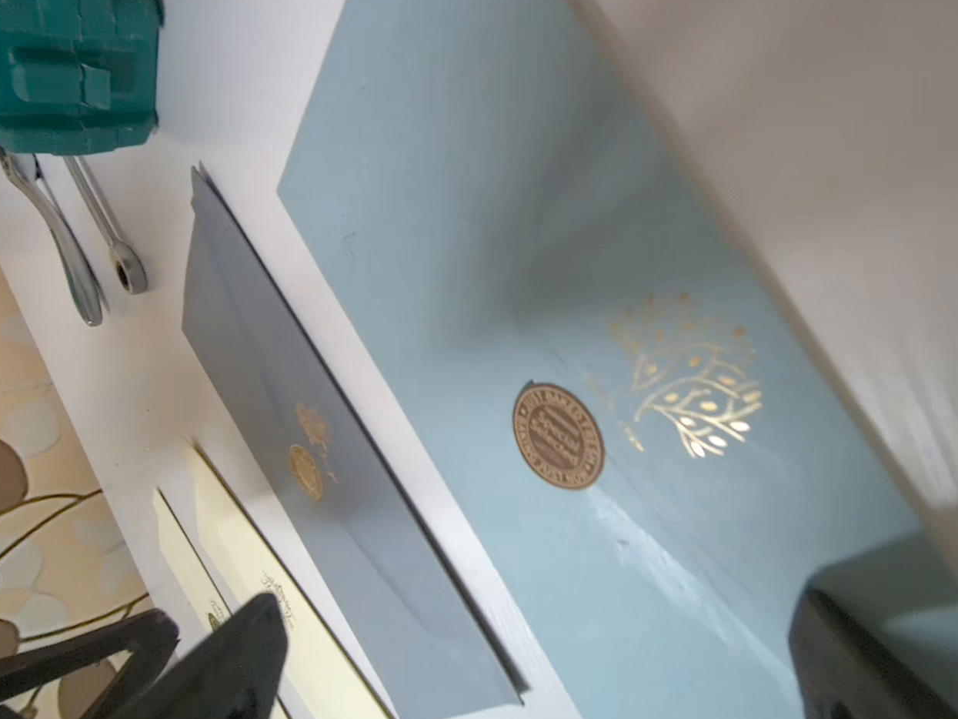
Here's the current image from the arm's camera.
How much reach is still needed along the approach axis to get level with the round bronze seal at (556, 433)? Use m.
0.042 m.
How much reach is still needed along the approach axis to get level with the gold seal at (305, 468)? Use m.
0.119 m.
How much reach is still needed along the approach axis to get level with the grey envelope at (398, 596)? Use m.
0.080 m.
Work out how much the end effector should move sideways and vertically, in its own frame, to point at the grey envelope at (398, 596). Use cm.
Left by 5.5 cm and down by 9.5 cm.
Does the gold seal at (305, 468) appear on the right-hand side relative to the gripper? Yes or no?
No.
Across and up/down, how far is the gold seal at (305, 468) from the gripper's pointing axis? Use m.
Left by 0.102 m and down by 0.066 m.
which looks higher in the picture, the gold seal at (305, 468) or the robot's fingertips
The gold seal at (305, 468).
